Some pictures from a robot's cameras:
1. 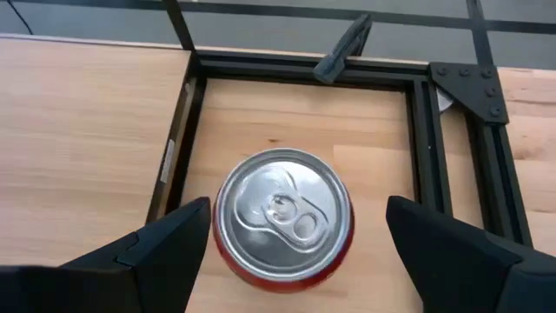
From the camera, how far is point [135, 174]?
~210 mm
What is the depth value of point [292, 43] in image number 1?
~1391 mm
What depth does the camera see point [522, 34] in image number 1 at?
~1358 mm
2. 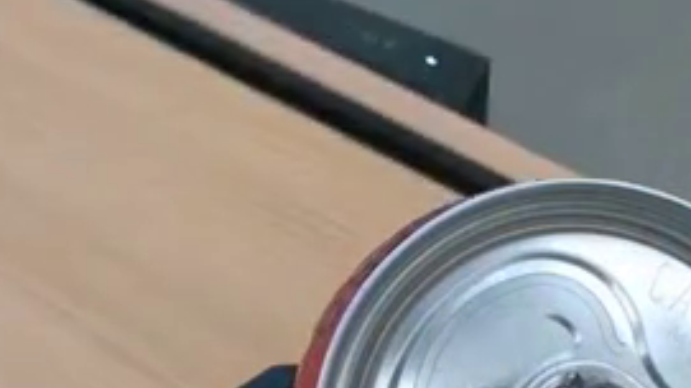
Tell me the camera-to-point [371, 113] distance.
~285 mm
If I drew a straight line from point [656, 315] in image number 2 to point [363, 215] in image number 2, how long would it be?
~156 mm
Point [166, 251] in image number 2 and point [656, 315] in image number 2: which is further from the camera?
point [166, 251] in image number 2
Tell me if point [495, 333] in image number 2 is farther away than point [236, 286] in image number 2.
no
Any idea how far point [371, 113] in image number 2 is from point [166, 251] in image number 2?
~85 mm
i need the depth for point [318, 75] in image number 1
~262 mm
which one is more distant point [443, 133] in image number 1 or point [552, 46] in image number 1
point [552, 46] in image number 1
